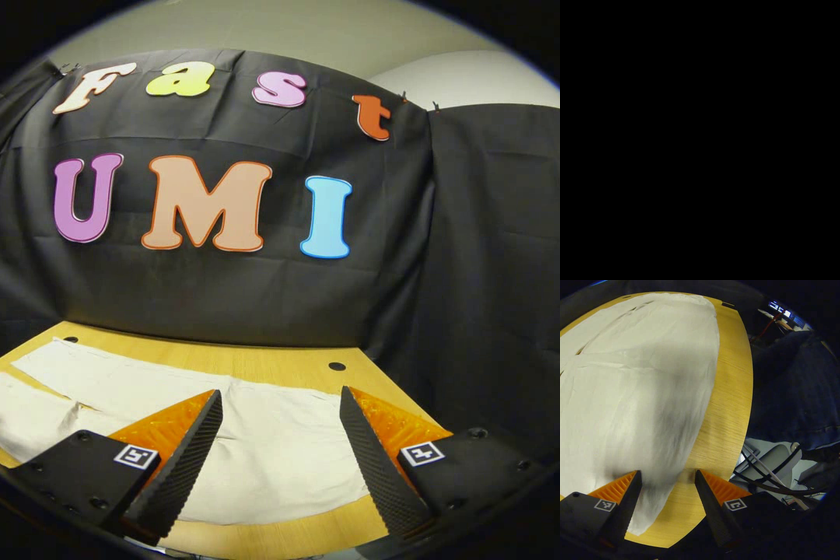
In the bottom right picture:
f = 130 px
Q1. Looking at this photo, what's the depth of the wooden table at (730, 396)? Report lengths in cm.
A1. 16.1

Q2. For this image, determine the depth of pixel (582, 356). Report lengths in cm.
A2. 11.1

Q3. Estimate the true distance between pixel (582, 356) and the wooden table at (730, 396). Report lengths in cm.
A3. 25.2

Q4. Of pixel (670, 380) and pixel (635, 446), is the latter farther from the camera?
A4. no

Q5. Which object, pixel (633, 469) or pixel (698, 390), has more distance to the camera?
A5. pixel (698, 390)

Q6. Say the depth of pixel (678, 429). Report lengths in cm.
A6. 14.0

